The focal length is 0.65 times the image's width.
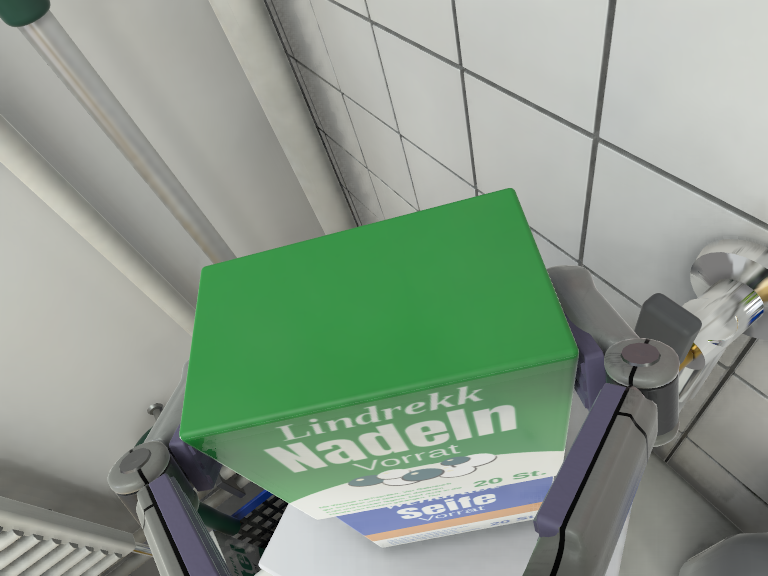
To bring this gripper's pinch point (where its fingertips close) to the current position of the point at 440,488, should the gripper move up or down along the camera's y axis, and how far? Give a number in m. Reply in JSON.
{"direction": "down", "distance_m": 0.045}

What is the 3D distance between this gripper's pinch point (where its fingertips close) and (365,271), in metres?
0.03

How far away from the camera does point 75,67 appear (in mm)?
374

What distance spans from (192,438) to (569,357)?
7.4 cm

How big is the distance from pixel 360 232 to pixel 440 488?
81 millimetres

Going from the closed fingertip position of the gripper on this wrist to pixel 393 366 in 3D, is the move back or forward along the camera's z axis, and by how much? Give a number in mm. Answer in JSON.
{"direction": "back", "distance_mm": 32}

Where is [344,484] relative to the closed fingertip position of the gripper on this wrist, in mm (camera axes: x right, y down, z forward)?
(-10, 38, 6)

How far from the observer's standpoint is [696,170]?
23.1 cm

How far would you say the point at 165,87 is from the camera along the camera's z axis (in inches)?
22.80

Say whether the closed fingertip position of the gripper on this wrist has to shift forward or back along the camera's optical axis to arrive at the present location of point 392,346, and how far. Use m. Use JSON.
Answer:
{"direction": "back", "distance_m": 0.029}

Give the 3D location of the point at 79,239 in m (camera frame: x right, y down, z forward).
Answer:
(-0.379, -0.060, 0.628)

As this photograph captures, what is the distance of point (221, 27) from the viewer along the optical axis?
0.57 metres

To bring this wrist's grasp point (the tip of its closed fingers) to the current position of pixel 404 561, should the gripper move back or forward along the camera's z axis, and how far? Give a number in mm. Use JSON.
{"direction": "forward", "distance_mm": 105}

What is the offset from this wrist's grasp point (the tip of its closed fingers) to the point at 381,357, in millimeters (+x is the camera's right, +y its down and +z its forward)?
(0, -1, -30)

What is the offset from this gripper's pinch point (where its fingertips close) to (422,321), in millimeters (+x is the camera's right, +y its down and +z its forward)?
(8, -8, -28)

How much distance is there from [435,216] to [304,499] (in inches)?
3.42

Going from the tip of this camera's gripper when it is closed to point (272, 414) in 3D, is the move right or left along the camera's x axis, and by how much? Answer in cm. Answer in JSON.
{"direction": "left", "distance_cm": 2.1}

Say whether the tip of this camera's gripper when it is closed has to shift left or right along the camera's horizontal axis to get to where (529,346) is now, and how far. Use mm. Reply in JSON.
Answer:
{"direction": "right", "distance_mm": 27}

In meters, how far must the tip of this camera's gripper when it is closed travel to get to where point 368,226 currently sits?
0.03

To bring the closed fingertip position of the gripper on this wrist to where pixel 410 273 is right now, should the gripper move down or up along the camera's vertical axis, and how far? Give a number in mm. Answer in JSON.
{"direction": "up", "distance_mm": 18}
